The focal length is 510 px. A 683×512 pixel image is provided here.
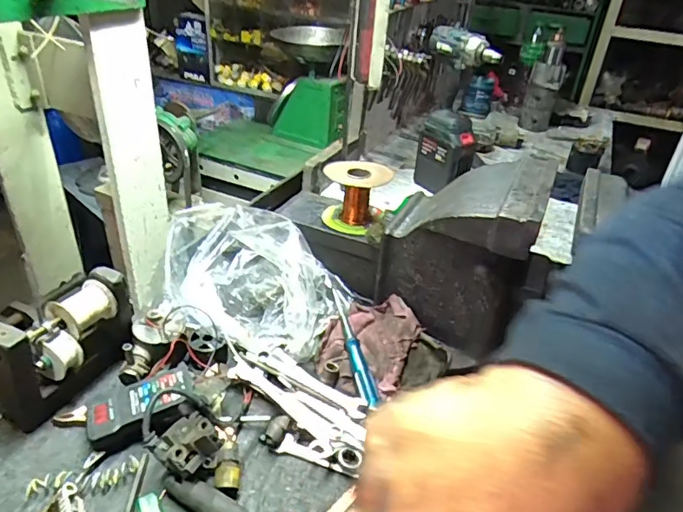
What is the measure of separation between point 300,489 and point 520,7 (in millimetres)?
2314

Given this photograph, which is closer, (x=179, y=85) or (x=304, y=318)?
(x=304, y=318)

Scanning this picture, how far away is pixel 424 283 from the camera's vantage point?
27.10 inches

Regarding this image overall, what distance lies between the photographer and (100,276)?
624 mm

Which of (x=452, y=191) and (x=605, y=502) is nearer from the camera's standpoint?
(x=605, y=502)

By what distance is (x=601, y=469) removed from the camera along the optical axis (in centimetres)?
17.2

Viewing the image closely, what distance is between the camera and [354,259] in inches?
29.34

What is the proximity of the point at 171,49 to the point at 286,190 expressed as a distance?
3.553 ft

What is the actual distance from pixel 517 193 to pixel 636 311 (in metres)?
0.426

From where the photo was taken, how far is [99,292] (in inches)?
24.40

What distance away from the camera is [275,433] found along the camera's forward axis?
1.954ft

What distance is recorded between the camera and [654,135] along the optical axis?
2.164m

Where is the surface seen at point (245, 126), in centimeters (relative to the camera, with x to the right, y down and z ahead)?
(-30.2, -40.8, 159.9)

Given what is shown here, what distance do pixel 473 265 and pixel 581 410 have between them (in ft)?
1.548

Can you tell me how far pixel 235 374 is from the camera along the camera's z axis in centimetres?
65.6

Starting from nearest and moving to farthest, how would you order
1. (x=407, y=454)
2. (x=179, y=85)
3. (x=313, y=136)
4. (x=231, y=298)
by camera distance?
1. (x=407, y=454)
2. (x=231, y=298)
3. (x=313, y=136)
4. (x=179, y=85)

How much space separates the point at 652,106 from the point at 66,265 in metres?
2.226

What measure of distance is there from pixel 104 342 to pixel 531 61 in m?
1.539

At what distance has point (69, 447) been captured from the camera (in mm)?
581

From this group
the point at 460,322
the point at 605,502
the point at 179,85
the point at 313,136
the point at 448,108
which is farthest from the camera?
the point at 179,85

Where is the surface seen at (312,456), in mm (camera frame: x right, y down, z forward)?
(-34, 234, 594)

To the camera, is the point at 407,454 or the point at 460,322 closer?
the point at 407,454

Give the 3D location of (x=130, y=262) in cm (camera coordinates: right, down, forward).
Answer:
(-37.8, 1.2, 91.3)
